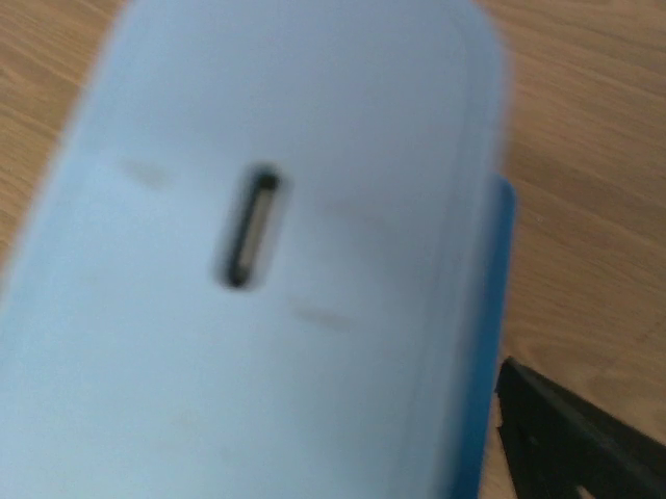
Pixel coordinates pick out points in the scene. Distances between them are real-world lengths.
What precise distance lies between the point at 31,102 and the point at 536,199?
0.23 meters

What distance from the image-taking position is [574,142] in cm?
16.5

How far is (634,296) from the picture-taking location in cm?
14.9

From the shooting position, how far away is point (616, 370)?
14.4 cm

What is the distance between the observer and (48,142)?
179 millimetres

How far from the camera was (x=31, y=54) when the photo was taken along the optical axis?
0.19 m

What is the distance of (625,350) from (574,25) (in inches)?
5.47

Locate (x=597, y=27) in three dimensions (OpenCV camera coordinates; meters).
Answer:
(0.115, -0.098, 0.176)

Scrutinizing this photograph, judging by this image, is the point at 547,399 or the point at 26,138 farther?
the point at 26,138

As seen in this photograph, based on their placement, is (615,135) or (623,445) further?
(615,135)

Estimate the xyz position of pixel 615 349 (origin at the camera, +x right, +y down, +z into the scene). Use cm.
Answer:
(10.1, 3.6, 14.6)

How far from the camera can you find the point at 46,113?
0.598 feet

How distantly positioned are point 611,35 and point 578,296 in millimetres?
117

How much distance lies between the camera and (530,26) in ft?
0.58

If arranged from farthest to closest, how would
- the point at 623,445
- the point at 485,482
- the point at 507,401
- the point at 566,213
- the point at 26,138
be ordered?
the point at 26,138 > the point at 566,213 > the point at 485,482 > the point at 507,401 > the point at 623,445

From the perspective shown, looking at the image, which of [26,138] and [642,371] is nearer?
[642,371]

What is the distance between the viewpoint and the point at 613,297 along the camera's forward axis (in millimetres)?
150

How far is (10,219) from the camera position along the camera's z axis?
17.1cm

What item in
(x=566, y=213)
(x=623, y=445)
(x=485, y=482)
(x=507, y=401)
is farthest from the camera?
(x=566, y=213)

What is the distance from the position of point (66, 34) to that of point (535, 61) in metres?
0.22

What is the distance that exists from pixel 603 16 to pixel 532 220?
102 millimetres

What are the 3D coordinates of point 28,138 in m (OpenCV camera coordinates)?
(-0.137, -0.050, 0.180)
